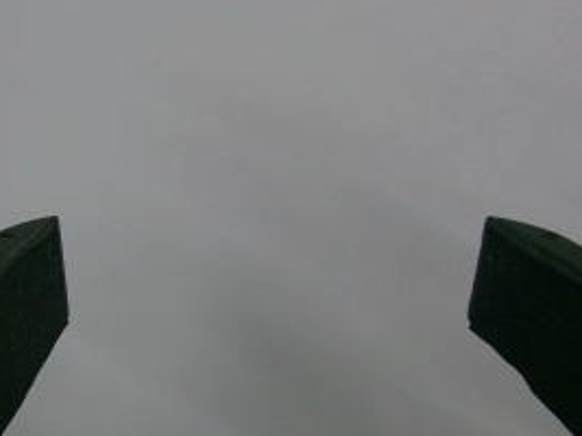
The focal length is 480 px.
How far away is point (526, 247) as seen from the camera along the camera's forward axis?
0.09 m

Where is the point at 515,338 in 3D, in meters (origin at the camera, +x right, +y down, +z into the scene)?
(0.041, 0.022, 0.093)

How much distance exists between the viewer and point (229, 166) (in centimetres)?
18.1

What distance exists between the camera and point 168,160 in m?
0.18

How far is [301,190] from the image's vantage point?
0.18 m

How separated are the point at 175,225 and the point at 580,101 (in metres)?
0.19

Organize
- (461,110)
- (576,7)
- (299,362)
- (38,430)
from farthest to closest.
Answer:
1. (576,7)
2. (461,110)
3. (299,362)
4. (38,430)

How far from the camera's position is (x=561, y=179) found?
20.6 centimetres

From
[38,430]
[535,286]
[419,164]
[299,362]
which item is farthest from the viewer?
[419,164]

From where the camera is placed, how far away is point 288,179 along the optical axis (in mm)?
183

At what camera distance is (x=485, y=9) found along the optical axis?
26.1cm

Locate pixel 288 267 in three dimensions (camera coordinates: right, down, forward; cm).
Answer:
(-0.1, 1.7, 16.4)

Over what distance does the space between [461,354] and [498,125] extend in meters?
0.11

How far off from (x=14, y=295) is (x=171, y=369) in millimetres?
76

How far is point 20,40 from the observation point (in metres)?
0.20

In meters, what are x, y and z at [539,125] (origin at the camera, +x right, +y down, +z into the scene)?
(0.107, -0.041, 0.221)

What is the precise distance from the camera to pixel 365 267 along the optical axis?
170 mm

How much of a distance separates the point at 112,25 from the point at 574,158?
0.695 ft

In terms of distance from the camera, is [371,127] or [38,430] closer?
[38,430]

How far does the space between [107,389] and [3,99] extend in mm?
127

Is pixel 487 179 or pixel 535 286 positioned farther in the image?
pixel 487 179

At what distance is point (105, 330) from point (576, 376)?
0.12 meters

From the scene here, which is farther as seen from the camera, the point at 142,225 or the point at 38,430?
the point at 142,225
